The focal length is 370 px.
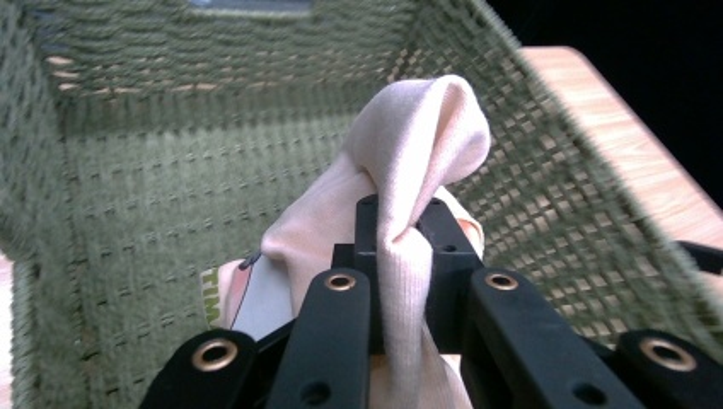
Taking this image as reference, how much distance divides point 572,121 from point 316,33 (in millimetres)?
185

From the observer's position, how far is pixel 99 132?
0.240 metres

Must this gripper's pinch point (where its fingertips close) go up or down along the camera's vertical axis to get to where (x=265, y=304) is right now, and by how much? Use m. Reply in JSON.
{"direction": "down", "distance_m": 0.033}

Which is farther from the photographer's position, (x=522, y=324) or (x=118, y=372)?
(x=118, y=372)

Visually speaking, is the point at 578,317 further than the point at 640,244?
Yes

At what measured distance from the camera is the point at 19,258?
0.133 metres

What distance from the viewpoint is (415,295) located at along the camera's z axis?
0.273 feet

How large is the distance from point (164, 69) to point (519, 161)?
24.4 centimetres

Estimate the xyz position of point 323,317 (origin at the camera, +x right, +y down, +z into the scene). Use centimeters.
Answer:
(-0.7, 1.9, 6.3)

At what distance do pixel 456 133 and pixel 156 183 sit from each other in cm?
20.9

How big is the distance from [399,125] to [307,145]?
19.8 cm

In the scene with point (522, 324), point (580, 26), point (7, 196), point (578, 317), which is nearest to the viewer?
point (522, 324)

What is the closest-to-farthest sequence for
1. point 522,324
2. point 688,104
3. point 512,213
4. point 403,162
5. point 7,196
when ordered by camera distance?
point 522,324 → point 403,162 → point 7,196 → point 512,213 → point 688,104

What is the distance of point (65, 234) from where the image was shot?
0.638 feet

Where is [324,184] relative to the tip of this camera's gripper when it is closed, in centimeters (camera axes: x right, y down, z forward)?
(-2.6, -1.7, 5.5)

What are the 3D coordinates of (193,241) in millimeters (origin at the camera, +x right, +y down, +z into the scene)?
(-102, 22, 223)

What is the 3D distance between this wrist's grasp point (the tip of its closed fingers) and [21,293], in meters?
0.133

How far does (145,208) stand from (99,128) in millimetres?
68

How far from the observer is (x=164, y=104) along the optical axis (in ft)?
0.869

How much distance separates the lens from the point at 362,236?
9.4 centimetres

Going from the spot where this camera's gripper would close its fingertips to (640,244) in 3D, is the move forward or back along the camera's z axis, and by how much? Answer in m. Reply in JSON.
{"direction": "forward", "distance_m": 0.066}

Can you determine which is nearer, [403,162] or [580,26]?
[403,162]

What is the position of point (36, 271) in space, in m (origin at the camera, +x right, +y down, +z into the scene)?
(-0.126, 0.026, 0.142)

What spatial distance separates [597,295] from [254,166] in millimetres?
228

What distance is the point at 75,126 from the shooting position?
0.236 meters

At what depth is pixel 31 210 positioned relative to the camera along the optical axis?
0.150 m

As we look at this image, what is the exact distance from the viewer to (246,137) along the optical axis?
27.2 cm
